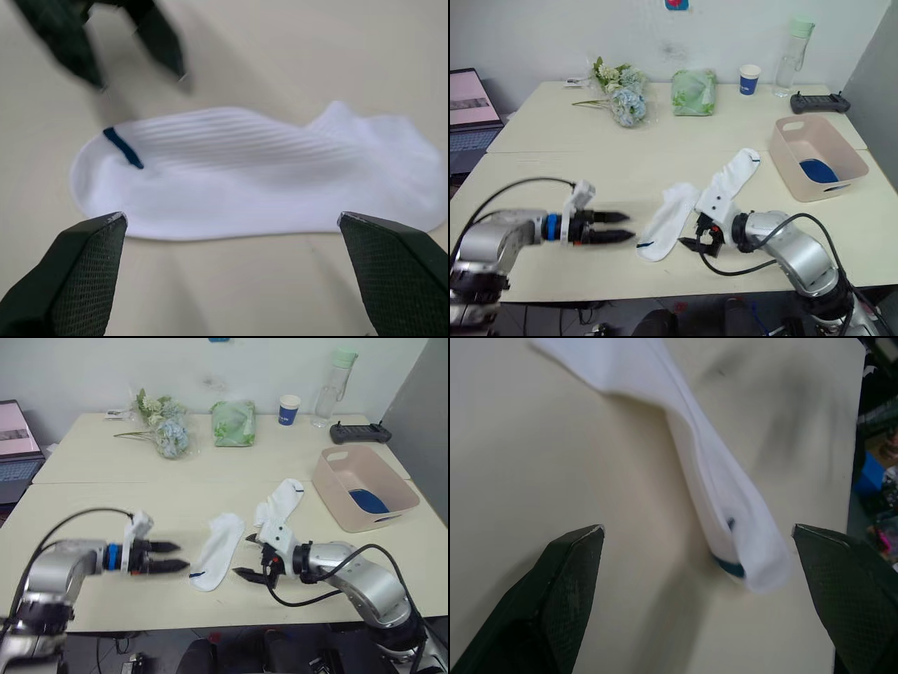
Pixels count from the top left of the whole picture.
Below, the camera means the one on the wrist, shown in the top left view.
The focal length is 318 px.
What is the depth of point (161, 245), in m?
0.172
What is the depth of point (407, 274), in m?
0.068
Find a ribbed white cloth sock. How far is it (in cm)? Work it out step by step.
Location: (257, 170)
Endpoints: (70, 179), (442, 163)
Size in the image = sqrt((442 - 70)^2 + (179 - 163)^2) = 372 px
Actual size: about 23.7 cm
Distance = focal length * actual size / size in the image = 318 * 23.7 / 372 = 20.3 cm
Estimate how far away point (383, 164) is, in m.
0.201
